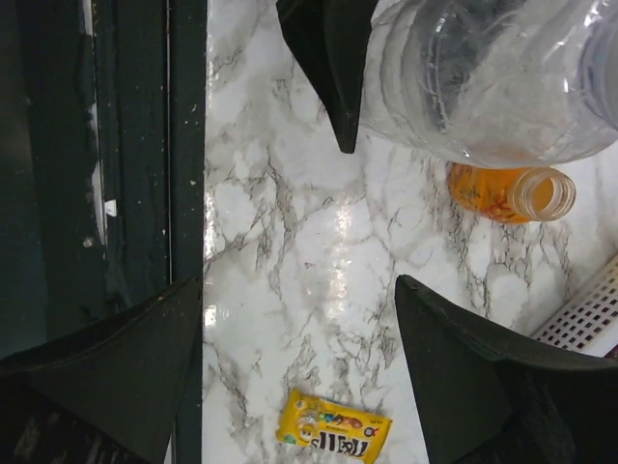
The Euclidean distance from the surface at (203, 67) to the surface at (385, 400) measures 408 millimeters.
The picture puts the surface at (216, 164) at a depth of 369 millimeters.
The distance between the lens and the surface at (206, 65) is 351 millimeters.
